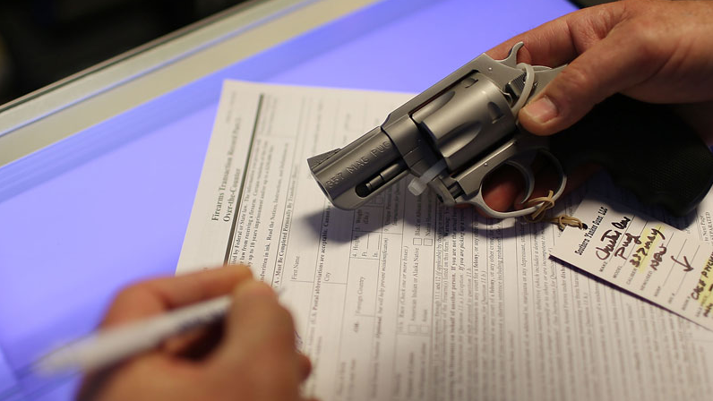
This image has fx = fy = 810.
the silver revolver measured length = 179 millimeters
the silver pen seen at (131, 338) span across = 10 millimeters
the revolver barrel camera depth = 356 millimeters
